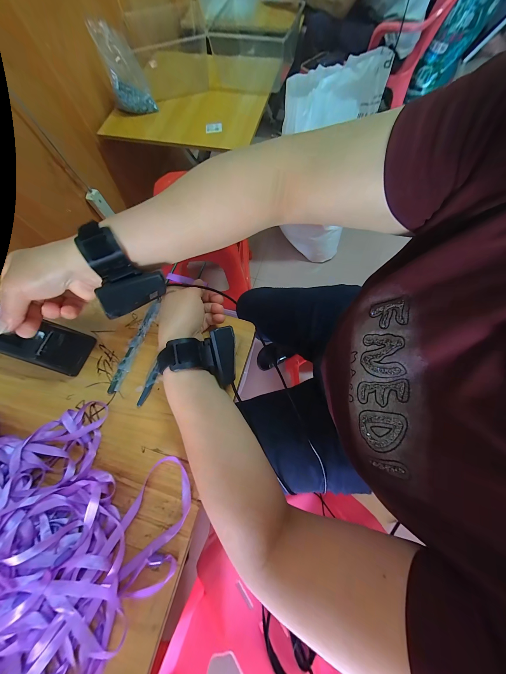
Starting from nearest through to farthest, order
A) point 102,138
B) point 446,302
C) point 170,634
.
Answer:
1. point 446,302
2. point 170,634
3. point 102,138

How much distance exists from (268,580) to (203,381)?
0.185 m

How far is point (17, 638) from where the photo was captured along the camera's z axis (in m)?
0.212

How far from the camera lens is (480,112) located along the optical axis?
133 mm

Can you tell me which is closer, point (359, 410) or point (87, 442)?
point (359, 410)

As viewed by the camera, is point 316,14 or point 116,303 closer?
point 116,303

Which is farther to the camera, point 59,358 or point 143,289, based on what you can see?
point 59,358

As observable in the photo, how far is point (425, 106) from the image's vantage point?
0.157 metres

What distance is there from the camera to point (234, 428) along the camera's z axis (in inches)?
10.71

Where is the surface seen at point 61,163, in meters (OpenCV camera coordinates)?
(-0.699, -0.633, 0.834)

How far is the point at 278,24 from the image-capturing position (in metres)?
1.137

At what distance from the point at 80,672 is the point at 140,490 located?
0.475ft

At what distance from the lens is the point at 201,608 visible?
52.9 centimetres

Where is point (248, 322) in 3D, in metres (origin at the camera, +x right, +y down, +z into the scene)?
(-0.007, -0.022, 0.343)

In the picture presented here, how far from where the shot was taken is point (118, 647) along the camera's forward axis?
221mm

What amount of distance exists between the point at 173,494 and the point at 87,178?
1.244 metres

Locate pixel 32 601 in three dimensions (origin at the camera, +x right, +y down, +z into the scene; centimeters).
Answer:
(-20.6, 24.7, 21.3)

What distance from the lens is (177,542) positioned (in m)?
0.257

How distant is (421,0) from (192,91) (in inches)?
43.83

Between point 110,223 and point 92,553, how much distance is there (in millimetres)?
344

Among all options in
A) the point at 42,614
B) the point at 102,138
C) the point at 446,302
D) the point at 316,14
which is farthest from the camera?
the point at 316,14

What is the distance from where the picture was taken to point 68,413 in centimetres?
29.4
